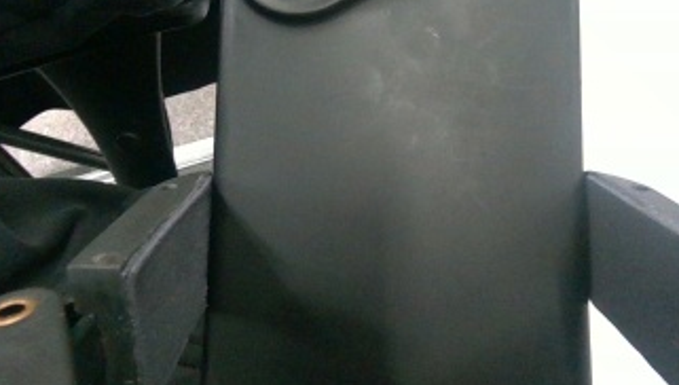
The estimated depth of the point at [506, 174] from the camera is 8.2cm.
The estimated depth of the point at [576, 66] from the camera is 8.5cm.
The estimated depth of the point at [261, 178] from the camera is 8.6cm.
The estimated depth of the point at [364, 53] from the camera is 8.6cm.
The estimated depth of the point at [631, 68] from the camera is 31.7cm.
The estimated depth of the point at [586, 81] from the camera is 31.8cm.
